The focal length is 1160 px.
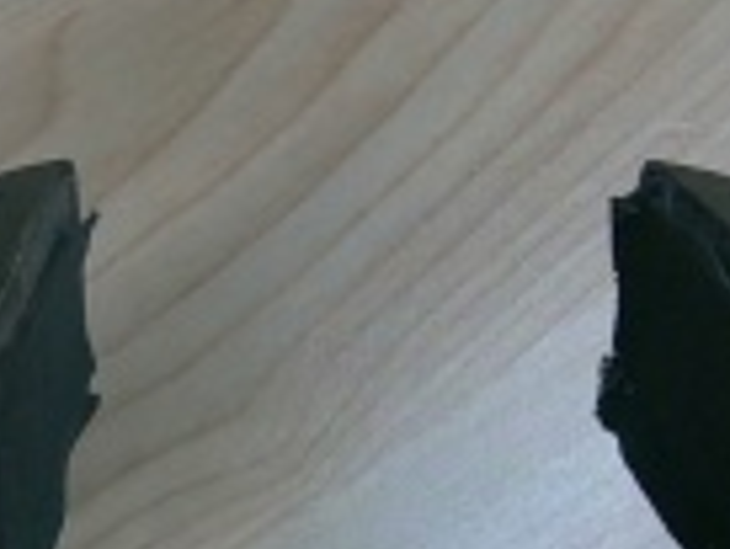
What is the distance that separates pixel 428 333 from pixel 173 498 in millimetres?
48

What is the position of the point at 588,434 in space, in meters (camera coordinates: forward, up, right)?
(0.188, -0.026, 0.035)

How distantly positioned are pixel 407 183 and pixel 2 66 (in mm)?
67

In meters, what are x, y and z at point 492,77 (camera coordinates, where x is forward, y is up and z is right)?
(0.194, 0.033, 0.021)

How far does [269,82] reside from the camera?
18.6 cm

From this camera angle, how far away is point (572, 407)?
0.188 meters

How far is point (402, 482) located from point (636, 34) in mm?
86

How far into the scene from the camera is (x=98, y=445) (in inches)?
6.78

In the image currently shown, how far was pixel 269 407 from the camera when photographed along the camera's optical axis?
17.8 cm

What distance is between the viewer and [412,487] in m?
0.181

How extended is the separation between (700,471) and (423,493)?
0.281ft

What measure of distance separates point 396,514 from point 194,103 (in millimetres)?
72

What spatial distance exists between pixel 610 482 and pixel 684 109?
0.064 meters

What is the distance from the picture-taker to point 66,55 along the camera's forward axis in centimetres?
18.0

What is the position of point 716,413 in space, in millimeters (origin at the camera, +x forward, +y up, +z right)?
(97, -11, 29)

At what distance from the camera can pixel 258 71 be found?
0.186m

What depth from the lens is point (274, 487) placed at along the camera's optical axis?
0.177 meters

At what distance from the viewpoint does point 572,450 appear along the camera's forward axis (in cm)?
18.7
